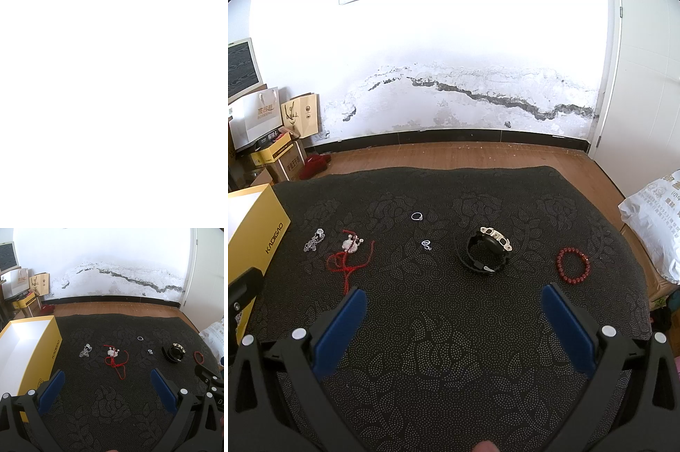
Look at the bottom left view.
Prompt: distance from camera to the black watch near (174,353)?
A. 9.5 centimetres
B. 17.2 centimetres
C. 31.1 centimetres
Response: C.

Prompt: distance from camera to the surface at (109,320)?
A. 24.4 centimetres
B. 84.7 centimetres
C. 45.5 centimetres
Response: C.

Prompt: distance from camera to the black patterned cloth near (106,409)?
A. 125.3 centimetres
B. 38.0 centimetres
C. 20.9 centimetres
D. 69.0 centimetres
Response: C.

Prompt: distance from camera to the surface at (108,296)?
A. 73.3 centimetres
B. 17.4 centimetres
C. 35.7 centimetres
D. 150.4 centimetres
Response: D.

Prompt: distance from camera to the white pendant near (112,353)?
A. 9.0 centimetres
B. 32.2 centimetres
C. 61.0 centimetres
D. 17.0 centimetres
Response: B.

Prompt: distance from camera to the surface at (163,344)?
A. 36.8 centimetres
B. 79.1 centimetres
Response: A.

